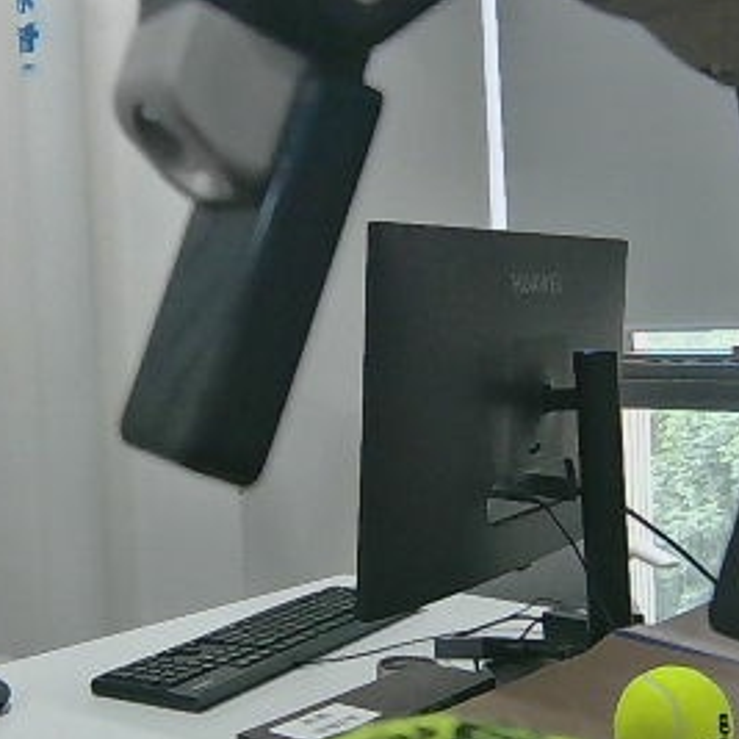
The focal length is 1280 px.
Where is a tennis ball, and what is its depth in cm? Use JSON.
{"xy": [673, 712], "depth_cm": 72.6}
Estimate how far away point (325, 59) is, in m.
0.119
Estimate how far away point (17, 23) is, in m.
2.503
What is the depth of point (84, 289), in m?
2.539
